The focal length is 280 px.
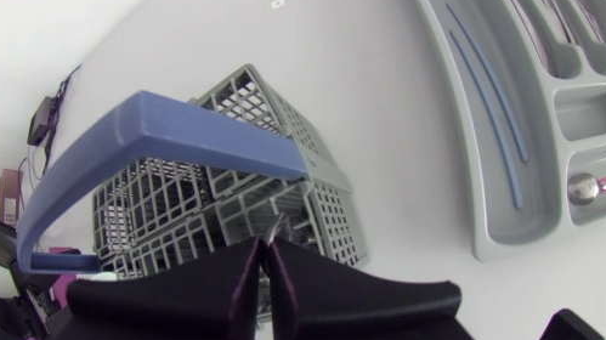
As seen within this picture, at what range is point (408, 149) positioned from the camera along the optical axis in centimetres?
23.3

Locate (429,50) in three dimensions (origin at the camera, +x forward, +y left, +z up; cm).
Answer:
(23.6, -12.8, 11.7)

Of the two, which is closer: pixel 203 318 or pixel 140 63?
pixel 203 318

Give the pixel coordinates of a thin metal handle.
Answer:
(278, 225)

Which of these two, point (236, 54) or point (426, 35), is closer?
point (426, 35)

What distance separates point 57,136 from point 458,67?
38.80 inches

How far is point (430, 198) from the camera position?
21.9 centimetres

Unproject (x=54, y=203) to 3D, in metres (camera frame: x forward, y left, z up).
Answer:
(0.072, 0.093, -0.013)

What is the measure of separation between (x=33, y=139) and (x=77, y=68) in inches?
14.27

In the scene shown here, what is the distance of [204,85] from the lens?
343 mm

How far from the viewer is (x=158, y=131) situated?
0.221ft

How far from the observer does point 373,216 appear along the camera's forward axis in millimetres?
235

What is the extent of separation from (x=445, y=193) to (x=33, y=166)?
4.332 feet

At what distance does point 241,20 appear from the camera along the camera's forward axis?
0.340m

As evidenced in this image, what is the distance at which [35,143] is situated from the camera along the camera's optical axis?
0.696 meters

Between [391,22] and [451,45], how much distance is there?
0.227ft

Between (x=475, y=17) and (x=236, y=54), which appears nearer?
(x=475, y=17)

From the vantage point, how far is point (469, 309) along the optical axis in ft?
0.610
